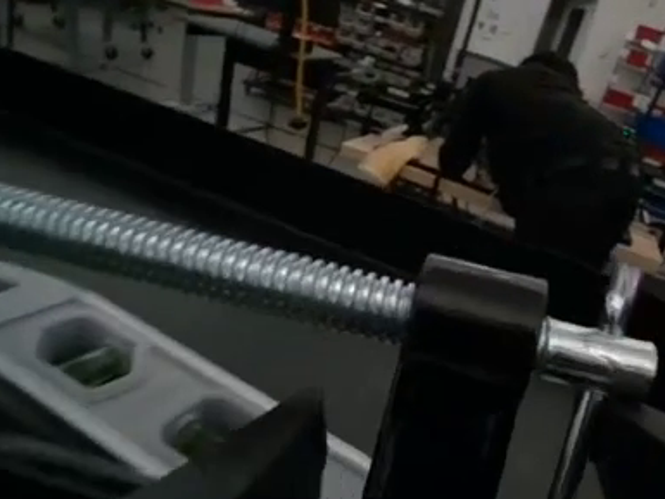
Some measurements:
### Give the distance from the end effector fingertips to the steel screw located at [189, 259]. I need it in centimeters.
5.5 cm

